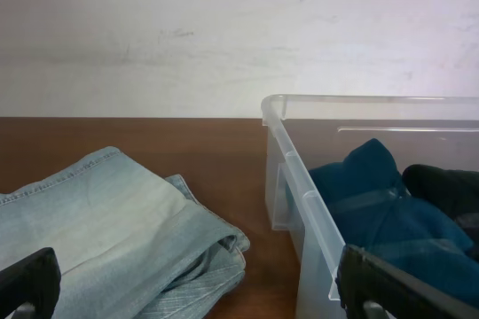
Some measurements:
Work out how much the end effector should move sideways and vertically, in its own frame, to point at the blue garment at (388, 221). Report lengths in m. right by 0.159 meters, down by 0.081 meters
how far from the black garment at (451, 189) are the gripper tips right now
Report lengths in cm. 29.3 centimeters
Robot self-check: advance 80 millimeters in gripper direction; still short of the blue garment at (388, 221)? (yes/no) yes
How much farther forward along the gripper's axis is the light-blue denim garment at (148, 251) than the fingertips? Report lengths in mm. 130 millimeters
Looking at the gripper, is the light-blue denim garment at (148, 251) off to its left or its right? left
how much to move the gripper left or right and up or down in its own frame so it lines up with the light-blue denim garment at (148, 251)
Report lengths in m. left by 0.048 meters, down by 0.120 meters
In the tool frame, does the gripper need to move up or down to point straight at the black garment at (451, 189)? down
